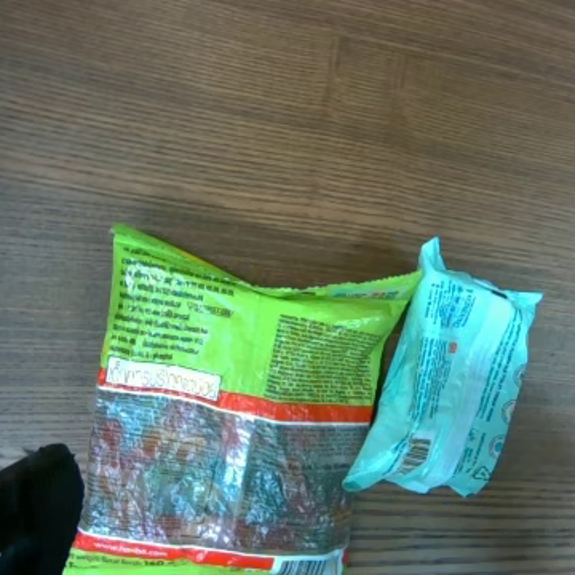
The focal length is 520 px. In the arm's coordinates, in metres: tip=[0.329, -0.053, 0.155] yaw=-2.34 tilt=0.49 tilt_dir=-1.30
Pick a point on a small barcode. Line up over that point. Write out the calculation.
Small barcode: pixel (416, 456)
Where the gripper would land: (256, 353)
Error right in the image ≈ 0.075 m
Error up in the image ≈ -0.050 m
Image right, in the arm's axes = (cos(yaw), sin(yaw)) = (cos(-2.34), sin(-2.34)) = (-0.696, -0.718)
Image up, in the arm's axes = (-sin(yaw), cos(yaw)) = (0.718, -0.696)
Move = error right * image right + error up * image up = 0.075 * (-0.696, -0.718) + (-0.050) * (0.718, -0.696) = (-0.088, -0.019) m
New position = tip + move = (0.329, -0.053) + (-0.088, -0.019) = (0.241, -0.072) m
Length of the move = sqrt((-0.088)^2 + (-0.019)^2) = 0.090 m
Lined up already (within 0.02 m)? 0.090 >= 0.02, so no
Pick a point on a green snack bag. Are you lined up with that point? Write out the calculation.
Green snack bag: pixel (238, 372)
Where the gripper would land: (256, 353)
Error right in the image ≈ -0.007 m
Error up in the image ≈ -0.008 m
Image right, in the arm's axes = (cos(yaw), sin(yaw)) = (cos(-2.34), sin(-2.34)) = (-0.696, -0.718)
Image up, in the arm's axes = (-sin(yaw), cos(yaw)) = (0.718, -0.696)
Move = error right * image right + error up * image up = -0.007 * (-0.696, -0.718) + (-0.008) * (0.718, -0.696) = (-0.001, 0.011) m
New position = tip + move = (0.329, -0.053) + (-0.001, 0.011) = (0.328, -0.042) m
Length of the move = sqrt((-0.001)^2 + 0.011^2) = 0.011 m
Lined up (within 0.02 m)? 0.011 < 0.02, so yes
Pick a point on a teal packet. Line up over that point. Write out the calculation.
Teal packet: pixel (438, 433)
Where the gripper would land: (256, 353)
Error right in the image ≈ 0.086 m
Error up in the image ≈ -0.040 m
Image right, in the arm's axes = (cos(yaw), sin(yaw)) = (cos(-2.34), sin(-2.34)) = (-0.696, -0.718)
Image up, in the arm's axes = (-sin(yaw), cos(yaw)) = (0.718, -0.696)
Move = error right * image right + error up * image up = 0.086 * (-0.696, -0.718) + (-0.040) * (0.718, -0.696) = (-0.089, -0.034) m
New position = tip + move = (0.329, -0.053) + (-0.089, -0.034) = (0.240, -0.087) m
Length of the move = sqrt((-0.089)^2 + (-0.034)^2) = 0.095 m
Lined up already (within 0.02 m)? 0.095 >= 0.02, so no
